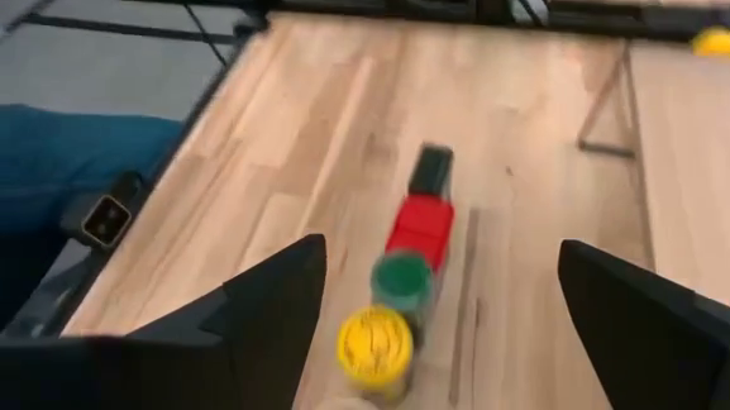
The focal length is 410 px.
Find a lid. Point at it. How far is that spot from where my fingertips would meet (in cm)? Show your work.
Where the fingertips would meet: at (446, 255), depth ≈ 10.9 cm
Lid: at (375, 339), depth ≈ 26.2 cm
Forward = object depth - fingertip depth = 26.2 - 10.9 = 15.3 cm
Right of the fingertips ≈ -3.1 cm
Down from the fingertips ≈ 8.0 cm
Total distance = √(forward² + right² + down²) = √(15.3² + (-3.1)² + 8.0²) = 17.5 cm
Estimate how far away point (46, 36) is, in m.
1.967
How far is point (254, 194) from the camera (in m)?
0.467
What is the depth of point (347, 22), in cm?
65.1
